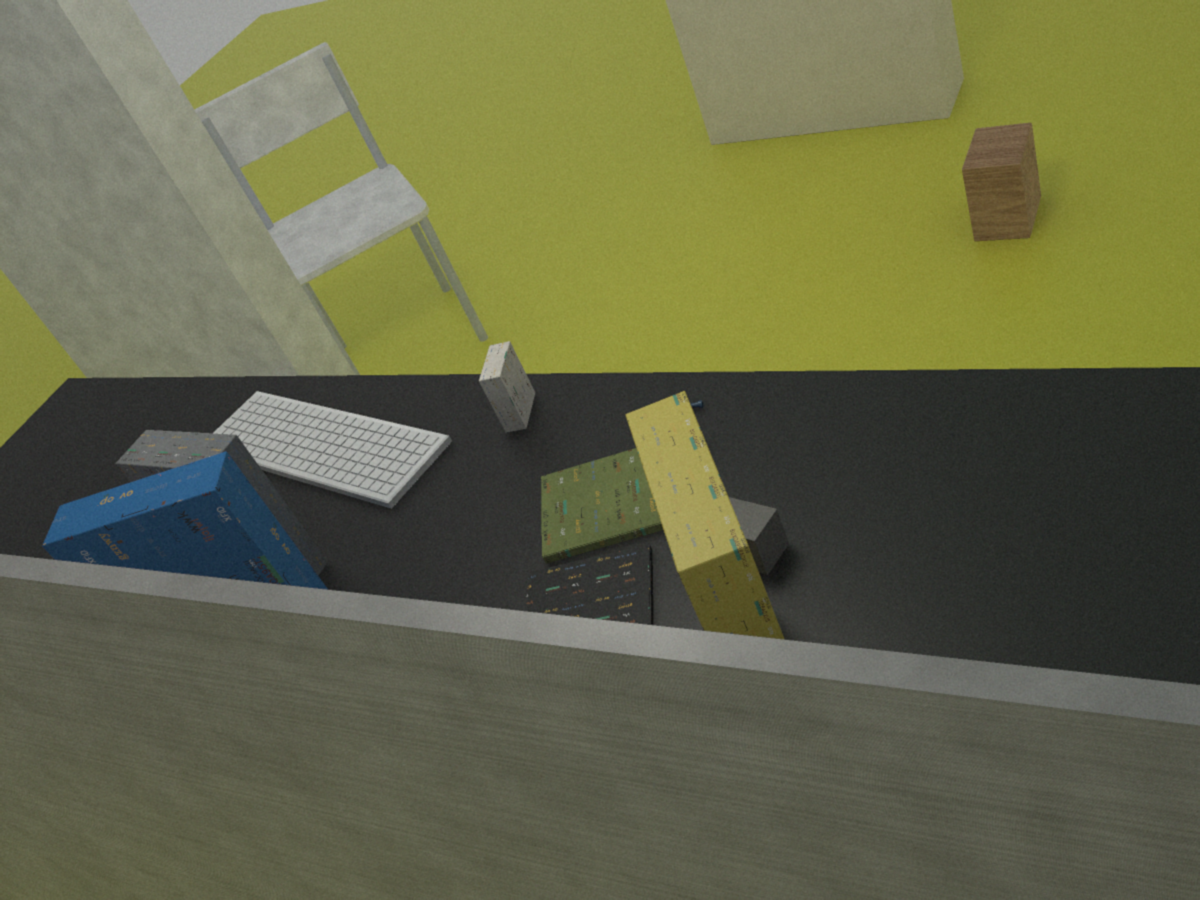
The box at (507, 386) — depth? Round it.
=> 1.5 m
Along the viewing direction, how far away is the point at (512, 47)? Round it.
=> 5.3 m
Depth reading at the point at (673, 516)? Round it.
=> 0.9 m
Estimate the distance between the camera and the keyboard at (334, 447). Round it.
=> 1.7 m
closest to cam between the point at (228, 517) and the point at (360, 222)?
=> the point at (228, 517)
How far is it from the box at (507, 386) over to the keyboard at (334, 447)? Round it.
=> 0.3 m
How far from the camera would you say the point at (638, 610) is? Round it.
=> 1.3 m
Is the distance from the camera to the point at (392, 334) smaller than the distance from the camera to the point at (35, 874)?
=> no
